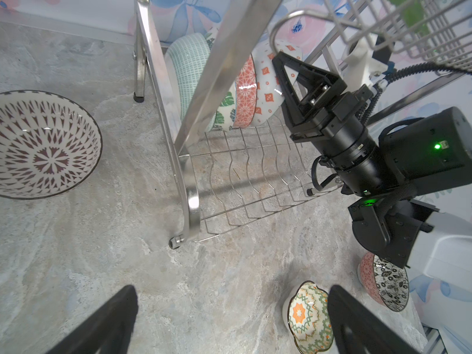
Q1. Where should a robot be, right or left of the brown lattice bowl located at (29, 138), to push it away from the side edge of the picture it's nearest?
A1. Left.

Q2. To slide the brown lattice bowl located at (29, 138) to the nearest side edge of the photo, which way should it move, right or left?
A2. Left.

